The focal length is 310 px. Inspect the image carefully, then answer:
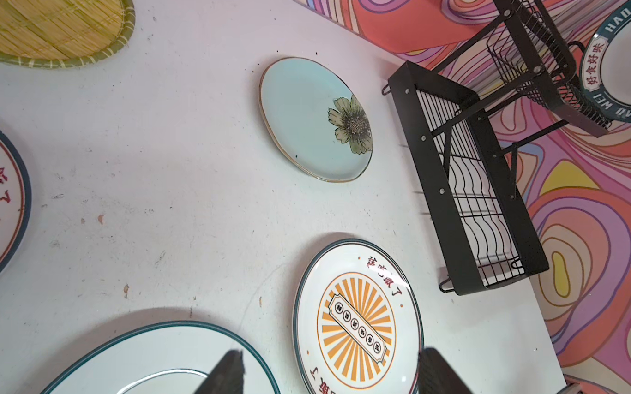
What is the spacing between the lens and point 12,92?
0.28 metres

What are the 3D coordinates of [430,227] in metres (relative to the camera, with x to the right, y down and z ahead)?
(0.206, 0.051, 0.542)

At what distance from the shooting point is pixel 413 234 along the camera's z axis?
509 mm

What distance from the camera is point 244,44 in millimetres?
455

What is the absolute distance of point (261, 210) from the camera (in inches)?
14.61

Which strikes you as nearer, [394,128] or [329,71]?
[329,71]

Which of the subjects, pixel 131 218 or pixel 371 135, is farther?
pixel 371 135

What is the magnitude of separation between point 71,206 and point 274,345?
218 millimetres

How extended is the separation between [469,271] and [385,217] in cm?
14.2

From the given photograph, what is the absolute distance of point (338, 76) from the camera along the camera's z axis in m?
0.52

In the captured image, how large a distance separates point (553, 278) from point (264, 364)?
2.371 ft

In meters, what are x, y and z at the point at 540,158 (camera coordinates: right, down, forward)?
(0.559, -0.091, 0.740)

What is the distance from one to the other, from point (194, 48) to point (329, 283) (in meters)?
0.33

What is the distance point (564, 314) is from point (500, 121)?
0.48 meters

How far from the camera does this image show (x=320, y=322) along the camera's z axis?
0.36 meters

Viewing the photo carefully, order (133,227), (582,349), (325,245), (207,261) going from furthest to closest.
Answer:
(582,349)
(325,245)
(207,261)
(133,227)

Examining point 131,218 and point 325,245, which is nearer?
point 131,218

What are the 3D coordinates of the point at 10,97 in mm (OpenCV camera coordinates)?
(-260, -80, 277)

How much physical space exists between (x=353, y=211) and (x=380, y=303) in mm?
125

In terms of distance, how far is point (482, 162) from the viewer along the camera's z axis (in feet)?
2.30

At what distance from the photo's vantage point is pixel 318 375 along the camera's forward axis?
0.33m

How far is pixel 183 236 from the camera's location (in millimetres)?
313

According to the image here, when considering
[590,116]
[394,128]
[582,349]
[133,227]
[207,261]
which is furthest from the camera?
[582,349]
